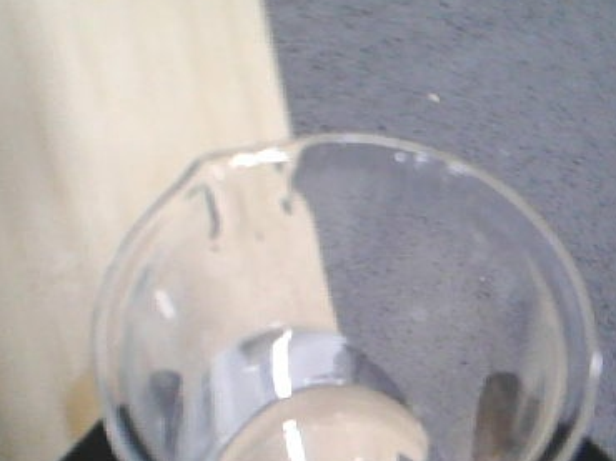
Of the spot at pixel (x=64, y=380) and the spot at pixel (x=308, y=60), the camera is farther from the spot at pixel (x=308, y=60).
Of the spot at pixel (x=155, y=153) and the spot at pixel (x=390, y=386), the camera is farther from the spot at pixel (x=155, y=153).
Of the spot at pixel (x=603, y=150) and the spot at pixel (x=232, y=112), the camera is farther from the spot at pixel (x=603, y=150).
